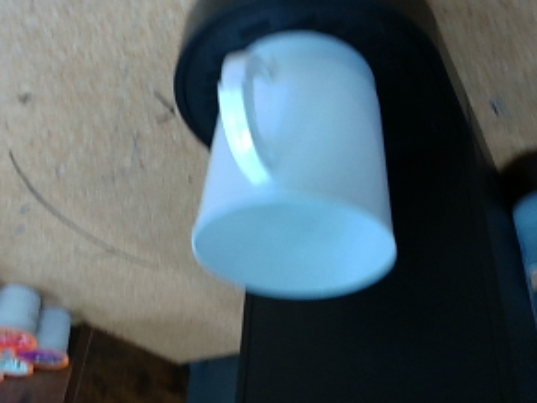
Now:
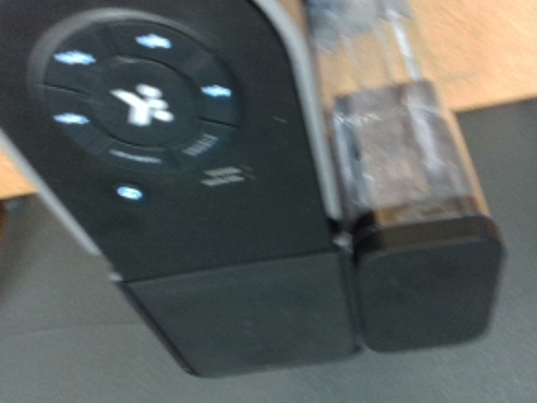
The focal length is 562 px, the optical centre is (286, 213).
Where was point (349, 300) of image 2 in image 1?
out of view
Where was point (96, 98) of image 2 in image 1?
out of view
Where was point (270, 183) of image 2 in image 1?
out of view
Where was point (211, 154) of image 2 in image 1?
out of view
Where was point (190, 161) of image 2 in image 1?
out of view
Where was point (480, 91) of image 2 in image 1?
out of view
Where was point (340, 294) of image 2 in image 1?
out of view
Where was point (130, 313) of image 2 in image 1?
out of view
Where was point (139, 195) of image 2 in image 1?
out of view
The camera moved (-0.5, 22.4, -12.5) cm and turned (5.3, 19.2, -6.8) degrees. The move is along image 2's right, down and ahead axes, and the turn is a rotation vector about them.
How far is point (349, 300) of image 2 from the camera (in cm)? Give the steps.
In image 1: out of view, so can't triangulate
Depth by eye ≈ 31.3 cm
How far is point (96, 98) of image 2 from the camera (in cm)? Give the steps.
In image 1: out of view, so can't triangulate
Depth by eye ≈ 19.3 cm
